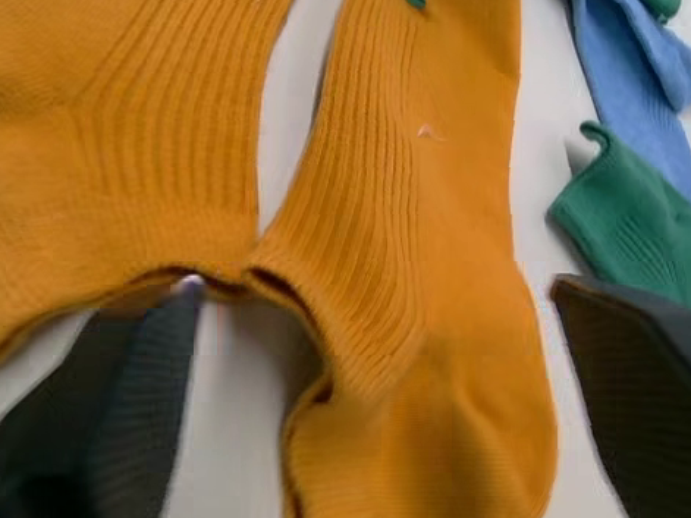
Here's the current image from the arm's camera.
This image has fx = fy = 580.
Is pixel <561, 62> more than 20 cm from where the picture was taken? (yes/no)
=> Yes
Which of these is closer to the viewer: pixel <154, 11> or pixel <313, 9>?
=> Pixel <154, 11>
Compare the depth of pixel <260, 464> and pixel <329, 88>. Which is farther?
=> Pixel <329, 88>
